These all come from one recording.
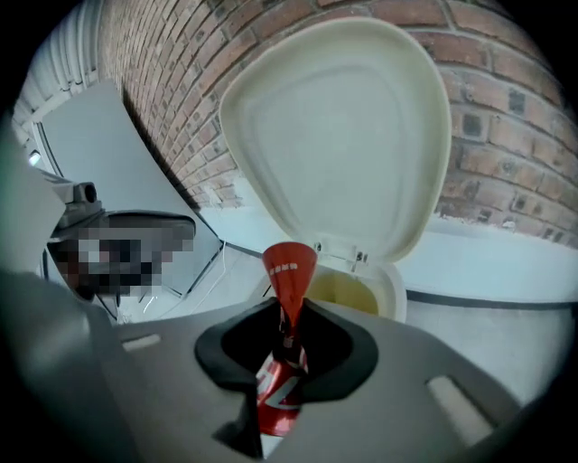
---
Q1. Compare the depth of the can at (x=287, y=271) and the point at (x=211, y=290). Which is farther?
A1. The point at (x=211, y=290).

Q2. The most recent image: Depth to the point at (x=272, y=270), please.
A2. 10.5 centimeters.

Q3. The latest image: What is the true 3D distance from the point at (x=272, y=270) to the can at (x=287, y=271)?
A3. 1.3 centimeters.

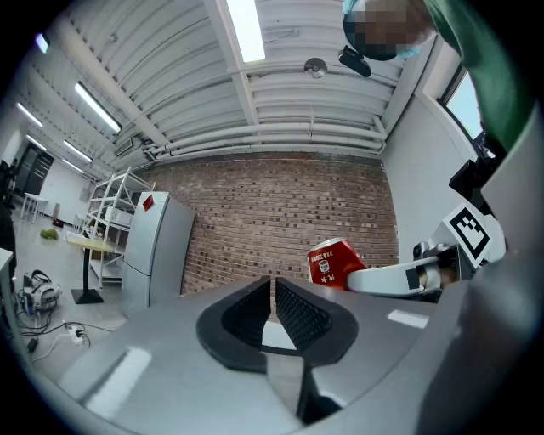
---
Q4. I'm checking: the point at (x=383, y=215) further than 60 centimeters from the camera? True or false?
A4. True.

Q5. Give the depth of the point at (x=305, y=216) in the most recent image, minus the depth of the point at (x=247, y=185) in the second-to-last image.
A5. 99.4 centimeters.

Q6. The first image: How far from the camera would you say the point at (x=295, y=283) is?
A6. 9.8 centimeters.

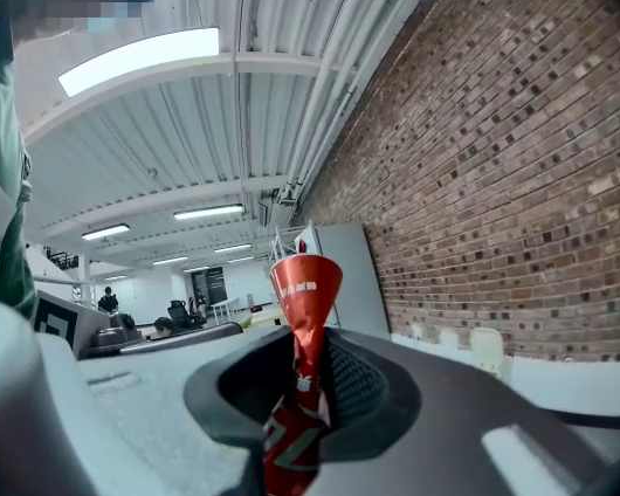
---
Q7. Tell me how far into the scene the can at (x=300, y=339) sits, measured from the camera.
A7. 9.3 centimeters.

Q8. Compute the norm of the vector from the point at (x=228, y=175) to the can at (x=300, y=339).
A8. 306.1 centimeters.

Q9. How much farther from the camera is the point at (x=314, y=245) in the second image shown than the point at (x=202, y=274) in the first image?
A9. 48.1 centimeters.

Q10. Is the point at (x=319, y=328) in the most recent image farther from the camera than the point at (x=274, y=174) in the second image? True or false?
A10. False.

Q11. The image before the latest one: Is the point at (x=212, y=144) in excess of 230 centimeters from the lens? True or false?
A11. False.

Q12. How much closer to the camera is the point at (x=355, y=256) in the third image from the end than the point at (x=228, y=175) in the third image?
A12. 238.9 centimeters.

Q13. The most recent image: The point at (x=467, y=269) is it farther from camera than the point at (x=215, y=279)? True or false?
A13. False.

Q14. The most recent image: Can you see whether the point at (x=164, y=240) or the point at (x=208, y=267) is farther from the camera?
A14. The point at (x=208, y=267).

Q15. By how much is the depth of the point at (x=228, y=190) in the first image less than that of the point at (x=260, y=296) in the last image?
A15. 403.8 centimeters.

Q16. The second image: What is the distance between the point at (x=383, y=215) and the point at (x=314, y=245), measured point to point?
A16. 99.6 centimeters.

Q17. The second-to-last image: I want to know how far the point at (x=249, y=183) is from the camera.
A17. 169.0 centimeters.

